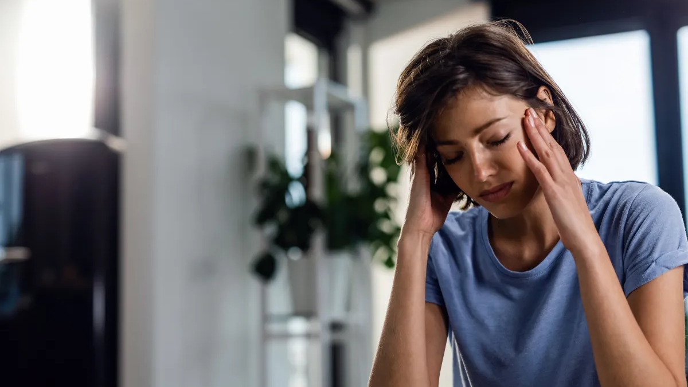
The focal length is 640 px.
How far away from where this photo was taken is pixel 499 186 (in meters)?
1.01

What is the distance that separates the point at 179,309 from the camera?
94.3 inches

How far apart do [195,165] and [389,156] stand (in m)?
0.97

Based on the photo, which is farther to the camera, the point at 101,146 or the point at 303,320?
the point at 303,320

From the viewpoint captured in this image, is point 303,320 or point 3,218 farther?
point 303,320

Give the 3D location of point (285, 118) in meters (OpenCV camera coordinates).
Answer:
(-0.30, -0.38, 3.25)

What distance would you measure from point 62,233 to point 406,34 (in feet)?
8.15

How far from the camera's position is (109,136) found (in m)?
2.33

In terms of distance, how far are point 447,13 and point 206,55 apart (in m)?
1.73

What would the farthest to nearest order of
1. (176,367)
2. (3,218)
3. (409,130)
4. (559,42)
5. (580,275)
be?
(559,42)
(176,367)
(3,218)
(409,130)
(580,275)

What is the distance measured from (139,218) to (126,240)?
0.33 feet

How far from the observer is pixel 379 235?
9.43 ft

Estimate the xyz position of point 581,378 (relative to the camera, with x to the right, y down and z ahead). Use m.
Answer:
(0.37, 0.29, 0.99)

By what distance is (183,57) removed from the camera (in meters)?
2.49

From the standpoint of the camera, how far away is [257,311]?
114 inches

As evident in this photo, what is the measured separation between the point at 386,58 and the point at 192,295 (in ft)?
6.99

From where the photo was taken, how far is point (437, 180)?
1166 mm

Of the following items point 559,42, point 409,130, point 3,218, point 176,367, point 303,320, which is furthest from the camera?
point 559,42

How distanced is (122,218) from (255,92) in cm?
94

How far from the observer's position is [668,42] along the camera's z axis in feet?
11.0

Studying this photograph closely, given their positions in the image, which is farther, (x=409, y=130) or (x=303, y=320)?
(x=303, y=320)

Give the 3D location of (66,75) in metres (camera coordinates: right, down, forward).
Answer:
(-0.95, -0.40, 2.19)

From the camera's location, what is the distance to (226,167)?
2.72m
